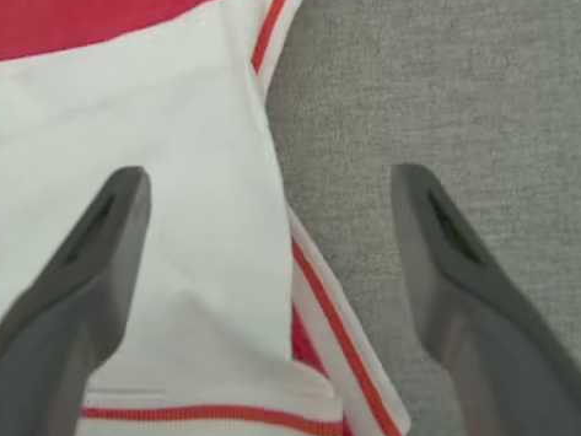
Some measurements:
How far back from the lens is the white sleeve at (x=73, y=183)? A rough figure will do. 163 mm.
Checking: how far is the surface at (x=49, y=233) from my camera right now? A rough figure will do. 161 mm.
What's the camera's distance to the surface at (x=393, y=343)? A rough figure will do. 171 mm.
If you measured from the camera, would the surface at (x=568, y=221) or the surface at (x=103, y=241) be closer? The surface at (x=103, y=241).
How distant is the white sleeve at (x=73, y=183) from the surface at (x=49, y=233)? A rough figure will do. 15 mm.
How far off is the surface at (x=517, y=256) from whoever took this picture? A rough figure will do. 171 mm.
Along the viewing direction, how far away is the surface at (x=122, y=14)? A rough figure will do. 179 mm.
